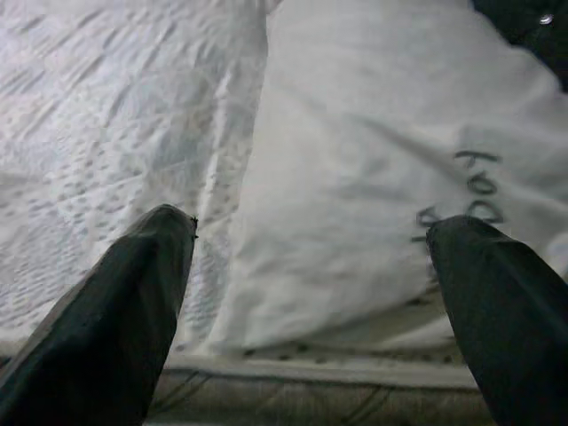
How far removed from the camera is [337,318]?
256 millimetres

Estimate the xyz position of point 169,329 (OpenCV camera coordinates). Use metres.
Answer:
(-0.027, 0.028, 0.084)

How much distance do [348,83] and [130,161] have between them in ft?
0.850

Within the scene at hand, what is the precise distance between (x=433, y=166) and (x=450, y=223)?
16.1 cm

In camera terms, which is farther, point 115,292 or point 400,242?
point 400,242

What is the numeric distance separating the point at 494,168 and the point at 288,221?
0.141 meters

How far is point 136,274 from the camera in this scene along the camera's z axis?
66mm

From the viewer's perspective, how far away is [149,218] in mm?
86

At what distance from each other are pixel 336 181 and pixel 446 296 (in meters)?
0.164

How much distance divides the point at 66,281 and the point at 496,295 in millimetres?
320

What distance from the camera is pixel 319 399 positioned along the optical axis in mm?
274

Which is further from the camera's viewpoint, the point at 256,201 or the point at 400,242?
the point at 256,201

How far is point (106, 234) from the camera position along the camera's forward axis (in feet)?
1.107

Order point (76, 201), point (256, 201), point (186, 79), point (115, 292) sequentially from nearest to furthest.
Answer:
point (115, 292) → point (256, 201) → point (76, 201) → point (186, 79)

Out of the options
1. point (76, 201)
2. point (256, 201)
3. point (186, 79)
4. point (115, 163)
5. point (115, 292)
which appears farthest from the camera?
point (186, 79)

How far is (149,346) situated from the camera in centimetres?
7.3

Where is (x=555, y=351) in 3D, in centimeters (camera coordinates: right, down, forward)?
(4.5, 2.4, 6.0)

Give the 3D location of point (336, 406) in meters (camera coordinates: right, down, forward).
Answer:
(0.041, 0.151, 0.277)

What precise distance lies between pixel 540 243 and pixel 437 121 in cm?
10.5

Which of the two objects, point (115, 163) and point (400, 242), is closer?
point (400, 242)

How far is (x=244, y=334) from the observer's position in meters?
0.267

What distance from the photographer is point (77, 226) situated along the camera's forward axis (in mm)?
338

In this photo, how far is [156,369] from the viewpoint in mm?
79
